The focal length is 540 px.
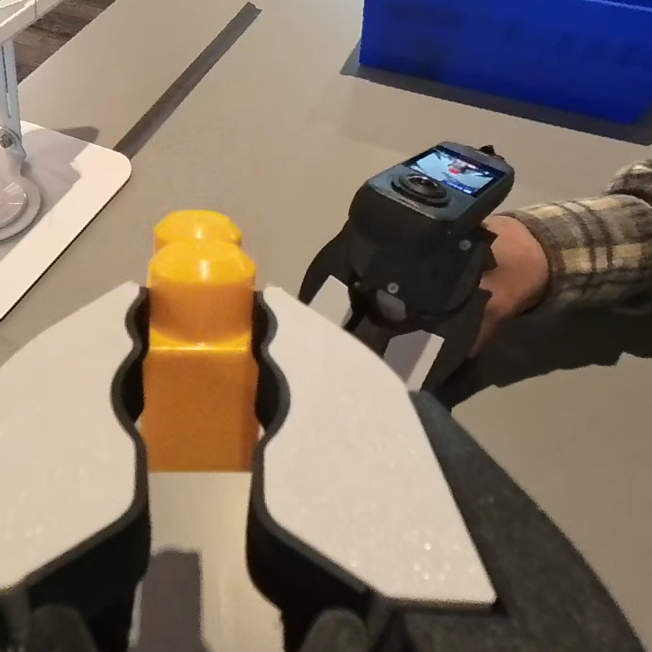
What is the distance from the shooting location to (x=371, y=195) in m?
0.239

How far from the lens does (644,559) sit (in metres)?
0.347

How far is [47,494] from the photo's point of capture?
6.6 centimetres

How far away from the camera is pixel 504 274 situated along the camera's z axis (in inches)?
13.24

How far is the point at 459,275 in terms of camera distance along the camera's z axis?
31.0 centimetres

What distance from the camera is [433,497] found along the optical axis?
3.14 inches

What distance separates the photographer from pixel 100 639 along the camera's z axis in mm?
267

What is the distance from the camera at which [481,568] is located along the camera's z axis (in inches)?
2.83

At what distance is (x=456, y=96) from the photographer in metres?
0.589
